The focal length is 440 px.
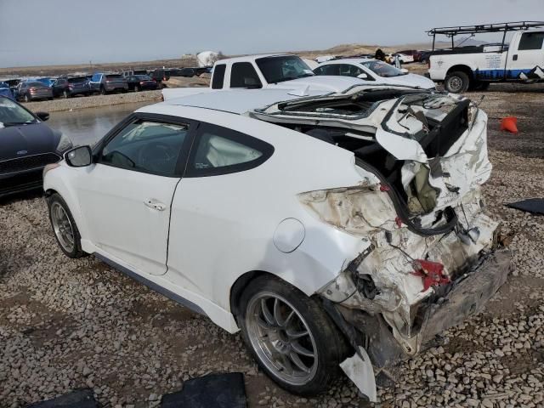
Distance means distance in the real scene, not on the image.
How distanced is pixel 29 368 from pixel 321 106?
9.40ft

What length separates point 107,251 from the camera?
3.79 m

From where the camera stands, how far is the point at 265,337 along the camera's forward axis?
2.72 meters

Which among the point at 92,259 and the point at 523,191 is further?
the point at 523,191

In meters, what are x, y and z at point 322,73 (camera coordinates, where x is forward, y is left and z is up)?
(14.51, -1.67, 4.30)

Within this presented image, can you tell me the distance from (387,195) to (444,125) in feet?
2.57

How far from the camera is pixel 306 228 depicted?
2.27m

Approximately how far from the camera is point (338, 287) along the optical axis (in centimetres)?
219

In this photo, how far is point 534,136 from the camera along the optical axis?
9.27 m

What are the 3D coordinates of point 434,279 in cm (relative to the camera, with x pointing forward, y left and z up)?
(237, -87, -40)

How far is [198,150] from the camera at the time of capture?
114 inches

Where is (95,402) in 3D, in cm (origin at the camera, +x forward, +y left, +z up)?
(264, 106, -119)

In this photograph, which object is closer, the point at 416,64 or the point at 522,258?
the point at 522,258

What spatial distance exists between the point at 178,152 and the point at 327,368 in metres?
1.68

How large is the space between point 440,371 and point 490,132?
28.5 feet

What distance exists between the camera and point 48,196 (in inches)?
180

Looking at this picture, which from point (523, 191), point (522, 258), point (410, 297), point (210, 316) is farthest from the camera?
point (523, 191)

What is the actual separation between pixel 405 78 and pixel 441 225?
1199 cm

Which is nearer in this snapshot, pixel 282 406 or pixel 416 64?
pixel 282 406

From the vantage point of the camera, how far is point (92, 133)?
45.5ft

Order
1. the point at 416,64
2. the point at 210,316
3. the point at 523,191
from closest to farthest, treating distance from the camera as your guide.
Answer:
the point at 210,316 < the point at 523,191 < the point at 416,64

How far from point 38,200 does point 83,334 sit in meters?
4.23

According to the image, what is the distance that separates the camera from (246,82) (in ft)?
32.2
